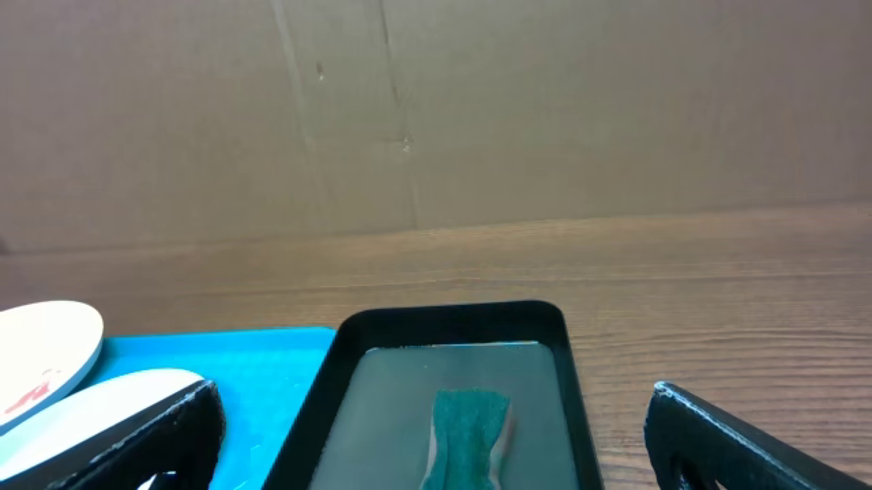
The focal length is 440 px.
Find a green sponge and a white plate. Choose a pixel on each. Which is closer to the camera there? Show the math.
Green sponge: pixel (470, 428), depth ≈ 27.9 cm
White plate: pixel (52, 328), depth ≈ 47.4 cm
Depths: 27.9 < 47.4
Closer: green sponge
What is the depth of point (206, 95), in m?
0.63
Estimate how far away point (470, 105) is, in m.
0.57
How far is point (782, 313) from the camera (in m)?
0.38
